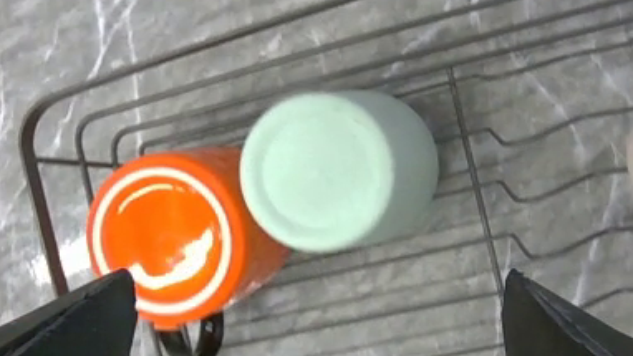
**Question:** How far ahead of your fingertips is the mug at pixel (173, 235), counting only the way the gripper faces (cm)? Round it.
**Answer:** 10 centimetres.

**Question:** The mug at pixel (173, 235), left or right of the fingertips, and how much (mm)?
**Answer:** Left 73 millimetres.

